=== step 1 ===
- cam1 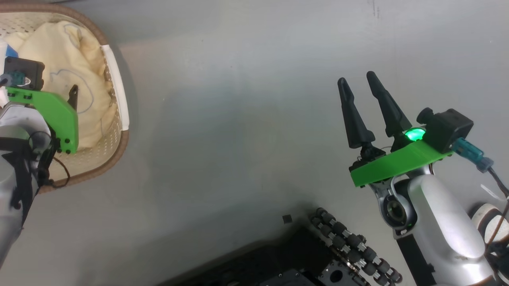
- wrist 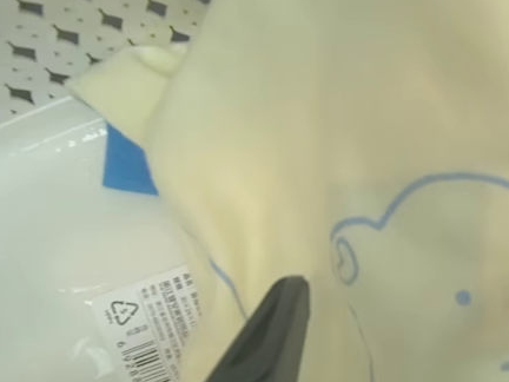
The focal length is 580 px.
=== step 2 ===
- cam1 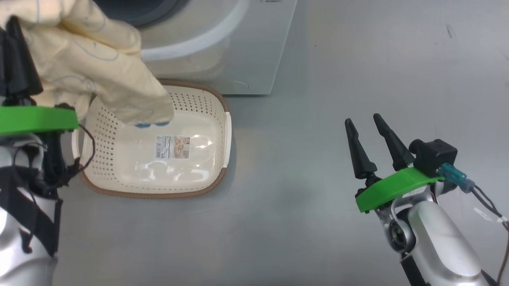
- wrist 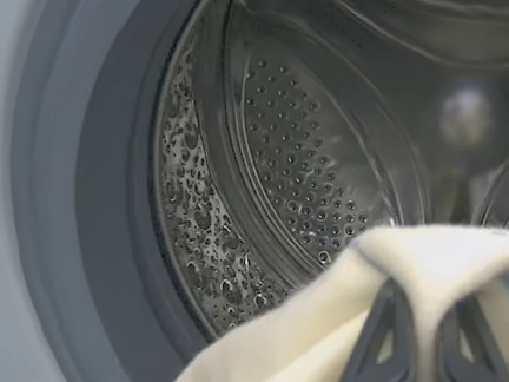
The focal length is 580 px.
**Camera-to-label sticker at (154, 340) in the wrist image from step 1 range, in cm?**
Around 22 cm

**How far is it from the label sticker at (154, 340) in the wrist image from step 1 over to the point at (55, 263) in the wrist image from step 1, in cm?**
Around 4 cm

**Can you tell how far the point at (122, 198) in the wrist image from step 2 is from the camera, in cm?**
Around 30 cm

